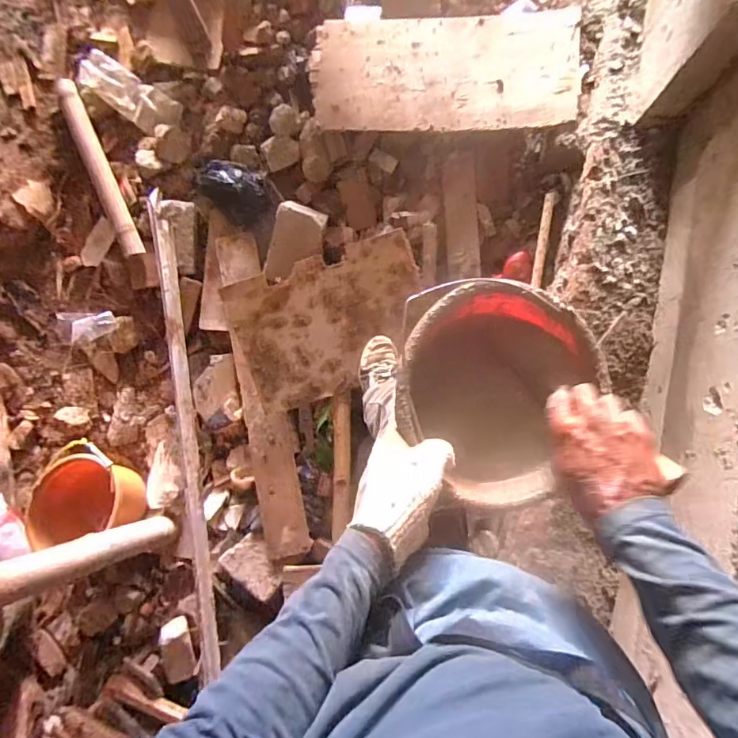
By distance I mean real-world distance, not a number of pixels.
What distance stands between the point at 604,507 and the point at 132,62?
1693 mm

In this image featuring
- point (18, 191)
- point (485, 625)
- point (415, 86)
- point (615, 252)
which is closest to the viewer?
point (485, 625)

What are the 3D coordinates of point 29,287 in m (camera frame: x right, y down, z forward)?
(-1.030, -0.249, 1.493)

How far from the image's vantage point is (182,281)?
1.42 metres

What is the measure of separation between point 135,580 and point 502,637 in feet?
4.81

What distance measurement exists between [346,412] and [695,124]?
985mm

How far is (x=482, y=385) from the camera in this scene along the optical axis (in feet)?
2.10

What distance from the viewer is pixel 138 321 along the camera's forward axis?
148.5 centimetres

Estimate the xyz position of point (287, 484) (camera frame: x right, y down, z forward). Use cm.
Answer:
(-22.3, 31.4, 133.8)

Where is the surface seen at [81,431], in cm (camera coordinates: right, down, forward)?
(-82.6, 17.9, 141.4)

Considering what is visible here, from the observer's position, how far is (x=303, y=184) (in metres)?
1.38

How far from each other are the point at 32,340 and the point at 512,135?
149.9 centimetres

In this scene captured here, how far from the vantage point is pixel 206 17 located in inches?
53.29

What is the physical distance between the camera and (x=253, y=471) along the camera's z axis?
4.406 ft

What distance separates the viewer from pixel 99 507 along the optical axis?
127.1 cm

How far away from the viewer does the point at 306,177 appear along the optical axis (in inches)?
53.45

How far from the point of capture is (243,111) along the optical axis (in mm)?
1438

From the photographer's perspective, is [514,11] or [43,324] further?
[43,324]

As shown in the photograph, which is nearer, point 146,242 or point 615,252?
point 615,252

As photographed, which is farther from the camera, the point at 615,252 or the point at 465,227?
the point at 465,227

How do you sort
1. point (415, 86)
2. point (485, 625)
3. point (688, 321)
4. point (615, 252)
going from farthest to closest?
point (415, 86) > point (615, 252) > point (688, 321) > point (485, 625)

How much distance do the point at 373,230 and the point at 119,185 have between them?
0.76 meters

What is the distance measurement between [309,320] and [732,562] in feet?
3.17
